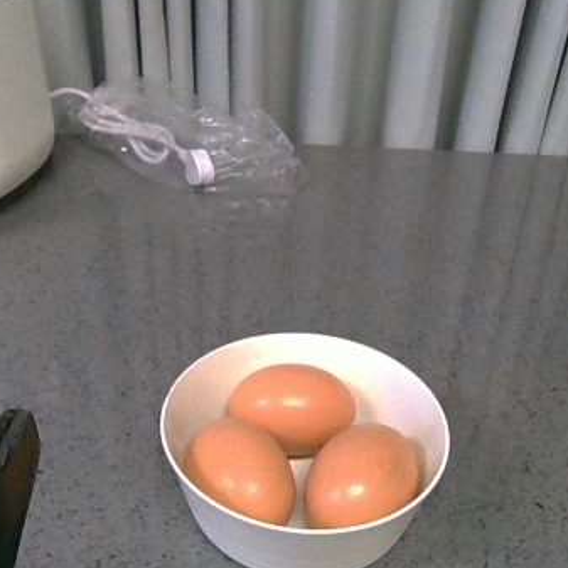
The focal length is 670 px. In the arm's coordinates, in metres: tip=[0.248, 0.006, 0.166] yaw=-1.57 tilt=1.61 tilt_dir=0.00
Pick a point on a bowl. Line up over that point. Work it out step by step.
Bowl: at (305, 538)
Going straight down, the gripper lands: below the picture
Offset right in the picture: about 0.011 m
Offset up in the picture: about 0.090 m
Picture right, in the arm's axes = (cos(yaw), sin(yaw)) = (cos(-1.57), sin(-1.57)) = (0.001, -1.000)
Picture up, in the arm's axes = (-sin(yaw), cos(yaw)) = (1.000, 0.001)
Move = offset right * picture right + offset up * picture up = 0.011 * (0.001, -1.000) + 0.090 * (1.000, 0.001) = (0.090, -0.011) m
New position = tip + move = (0.248, 0.006) + (0.090, -0.011) = (0.338, -0.005) m
Length of the move = sqrt(0.090^2 + (-0.011)^2) = 0.091 m
Lined up to begin with (within 0.02 m)? 0.091 >= 0.02, so no
